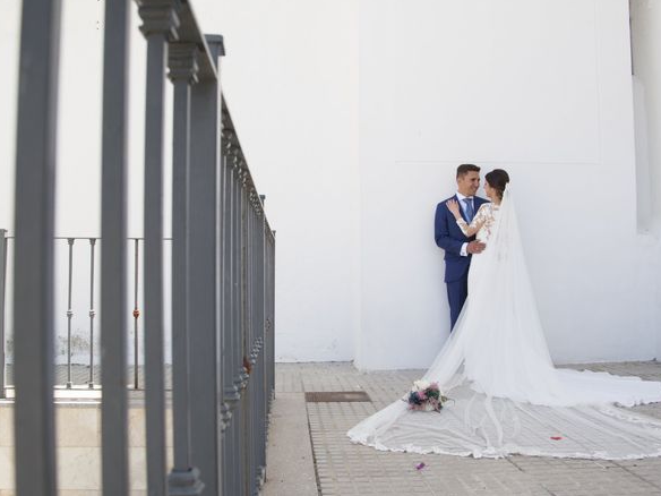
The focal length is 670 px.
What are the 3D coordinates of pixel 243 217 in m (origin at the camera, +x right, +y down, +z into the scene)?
(-0.26, -0.09, 2.02)

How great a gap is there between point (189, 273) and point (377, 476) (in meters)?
2.14

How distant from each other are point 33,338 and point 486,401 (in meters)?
4.08

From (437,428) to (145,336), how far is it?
3093mm

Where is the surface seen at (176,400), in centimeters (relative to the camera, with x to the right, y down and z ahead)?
(-21, 20, 90)

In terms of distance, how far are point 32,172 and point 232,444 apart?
1.16 m

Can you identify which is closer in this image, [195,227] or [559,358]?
[195,227]

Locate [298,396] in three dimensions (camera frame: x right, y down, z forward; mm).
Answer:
(-229, 1060, 4764)

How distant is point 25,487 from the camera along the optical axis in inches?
18.0

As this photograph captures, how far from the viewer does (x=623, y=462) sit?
9.95 feet

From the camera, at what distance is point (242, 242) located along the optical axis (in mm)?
1966

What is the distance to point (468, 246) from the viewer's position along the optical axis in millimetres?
5643

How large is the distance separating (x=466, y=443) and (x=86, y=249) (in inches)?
175

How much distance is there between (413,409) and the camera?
4.00m

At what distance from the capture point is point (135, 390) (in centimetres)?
432

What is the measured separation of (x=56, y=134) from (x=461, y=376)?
464 centimetres

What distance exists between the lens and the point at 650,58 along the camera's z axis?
21.6ft

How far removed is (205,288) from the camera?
3.57 ft

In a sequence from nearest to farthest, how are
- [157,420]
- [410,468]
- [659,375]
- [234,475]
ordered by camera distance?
[157,420] → [234,475] → [410,468] → [659,375]

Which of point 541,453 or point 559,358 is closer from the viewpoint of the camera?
point 541,453

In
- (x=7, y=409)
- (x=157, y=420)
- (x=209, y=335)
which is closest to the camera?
(x=157, y=420)

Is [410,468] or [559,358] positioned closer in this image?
[410,468]

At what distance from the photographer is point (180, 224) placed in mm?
907
